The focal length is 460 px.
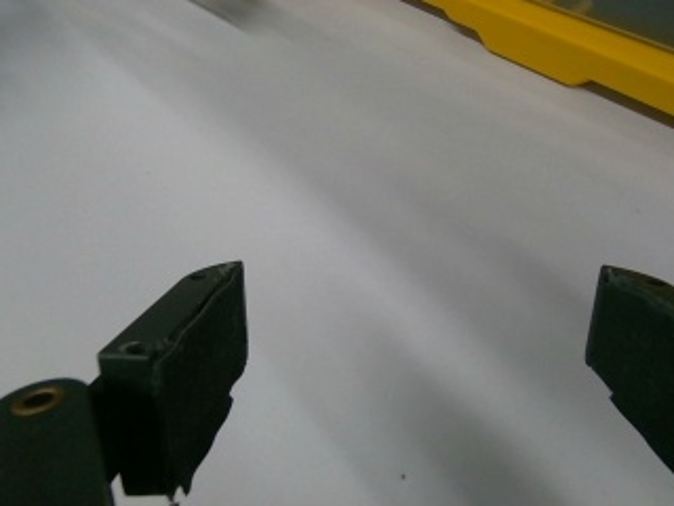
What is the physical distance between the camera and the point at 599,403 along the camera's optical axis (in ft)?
0.468

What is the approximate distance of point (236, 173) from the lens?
0.744 feet

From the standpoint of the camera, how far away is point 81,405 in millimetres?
64

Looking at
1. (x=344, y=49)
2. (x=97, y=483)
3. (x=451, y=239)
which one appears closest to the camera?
(x=97, y=483)

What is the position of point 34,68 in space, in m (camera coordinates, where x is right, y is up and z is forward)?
(-0.198, 0.121, 0.314)

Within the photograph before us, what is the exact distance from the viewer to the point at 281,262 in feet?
0.643

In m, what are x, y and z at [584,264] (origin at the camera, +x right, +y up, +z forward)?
(0.094, -0.004, 0.166)

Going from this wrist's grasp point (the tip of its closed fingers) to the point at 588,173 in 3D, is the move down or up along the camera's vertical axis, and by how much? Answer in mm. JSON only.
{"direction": "up", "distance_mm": 42}

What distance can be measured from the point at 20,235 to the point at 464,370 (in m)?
0.225

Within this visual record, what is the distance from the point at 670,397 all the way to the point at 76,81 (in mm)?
339

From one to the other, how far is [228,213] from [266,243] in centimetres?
2.7

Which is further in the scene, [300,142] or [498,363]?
[300,142]

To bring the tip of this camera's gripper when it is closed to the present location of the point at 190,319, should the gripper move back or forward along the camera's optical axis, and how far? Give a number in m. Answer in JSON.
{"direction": "back", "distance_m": 0.033}

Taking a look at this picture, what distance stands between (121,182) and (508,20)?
209 mm

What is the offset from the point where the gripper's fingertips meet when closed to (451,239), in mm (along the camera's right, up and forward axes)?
(29, 14, 72)

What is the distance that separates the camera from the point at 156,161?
9.61 inches

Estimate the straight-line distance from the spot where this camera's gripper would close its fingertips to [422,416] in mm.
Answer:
64

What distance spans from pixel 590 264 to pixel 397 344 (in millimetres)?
79

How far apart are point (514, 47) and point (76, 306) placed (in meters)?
0.238

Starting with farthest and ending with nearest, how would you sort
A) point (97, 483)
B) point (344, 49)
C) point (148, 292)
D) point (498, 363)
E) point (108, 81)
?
point (108, 81) > point (344, 49) > point (148, 292) > point (498, 363) > point (97, 483)

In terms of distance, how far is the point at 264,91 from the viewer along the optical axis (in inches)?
9.92

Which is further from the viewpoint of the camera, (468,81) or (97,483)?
(468,81)

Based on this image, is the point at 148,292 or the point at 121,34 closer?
the point at 148,292

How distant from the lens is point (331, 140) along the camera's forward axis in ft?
0.734

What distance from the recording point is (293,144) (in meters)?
0.228

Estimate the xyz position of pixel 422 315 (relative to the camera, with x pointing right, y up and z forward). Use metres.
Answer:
(0.032, -0.023, 0.170)

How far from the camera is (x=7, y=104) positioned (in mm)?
301
